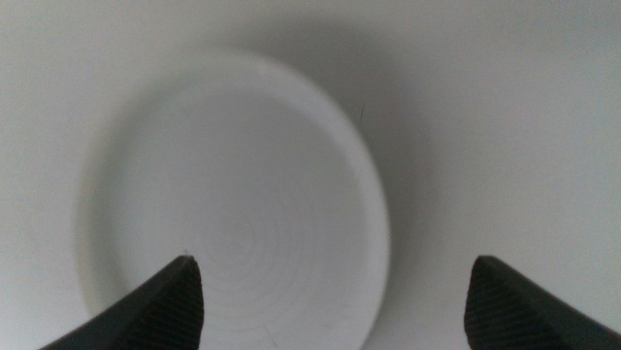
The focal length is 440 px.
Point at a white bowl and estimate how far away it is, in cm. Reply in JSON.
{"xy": [231, 180], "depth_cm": 25.4}
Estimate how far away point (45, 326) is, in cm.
29.5
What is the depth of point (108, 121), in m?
0.280
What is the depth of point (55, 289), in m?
0.296
